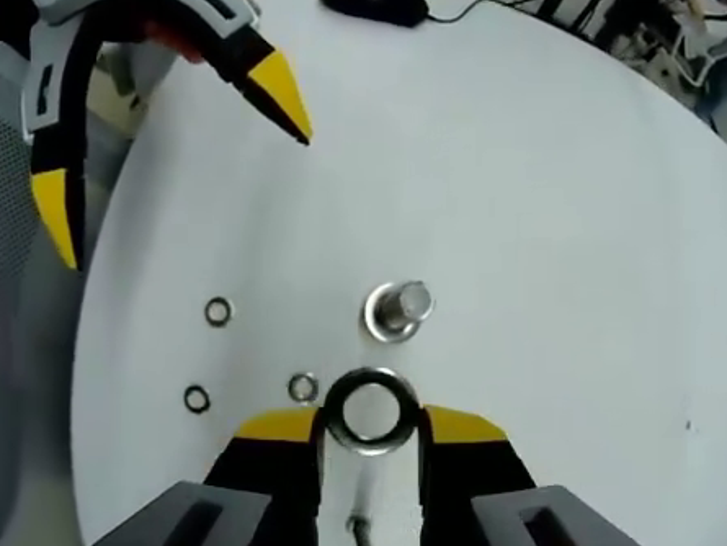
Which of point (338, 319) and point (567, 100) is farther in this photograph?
point (567, 100)

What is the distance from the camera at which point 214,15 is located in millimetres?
123

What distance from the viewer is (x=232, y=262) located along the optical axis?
0.213 meters

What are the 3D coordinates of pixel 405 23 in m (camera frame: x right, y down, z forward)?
(0.042, -0.238, 0.269)

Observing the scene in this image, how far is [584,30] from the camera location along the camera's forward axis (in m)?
1.141

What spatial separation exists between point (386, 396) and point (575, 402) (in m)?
0.151

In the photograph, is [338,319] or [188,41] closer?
[188,41]

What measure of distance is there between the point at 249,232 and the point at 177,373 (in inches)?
4.12

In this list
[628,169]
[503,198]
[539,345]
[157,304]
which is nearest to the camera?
[157,304]

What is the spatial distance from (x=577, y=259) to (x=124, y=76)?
0.879m

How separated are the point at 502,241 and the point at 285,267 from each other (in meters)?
0.153

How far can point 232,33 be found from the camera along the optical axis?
12.8 cm

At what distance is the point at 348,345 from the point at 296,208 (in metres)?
0.095

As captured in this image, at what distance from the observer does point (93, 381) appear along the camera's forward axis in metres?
0.184

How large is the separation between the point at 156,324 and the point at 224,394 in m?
0.065

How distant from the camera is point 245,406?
19.6cm

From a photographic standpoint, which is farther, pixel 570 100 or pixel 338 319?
pixel 570 100

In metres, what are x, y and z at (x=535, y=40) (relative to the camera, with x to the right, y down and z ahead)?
(0.200, -0.264, 0.297)

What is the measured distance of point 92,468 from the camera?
6.62 inches

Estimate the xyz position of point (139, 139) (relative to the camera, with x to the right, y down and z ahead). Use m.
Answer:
(-0.181, -0.106, 0.223)

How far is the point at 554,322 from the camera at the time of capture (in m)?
0.229

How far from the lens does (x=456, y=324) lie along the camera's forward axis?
8.69 inches

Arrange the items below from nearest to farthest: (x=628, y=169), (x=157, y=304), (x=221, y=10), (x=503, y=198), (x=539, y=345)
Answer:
(x=221, y=10)
(x=157, y=304)
(x=539, y=345)
(x=503, y=198)
(x=628, y=169)
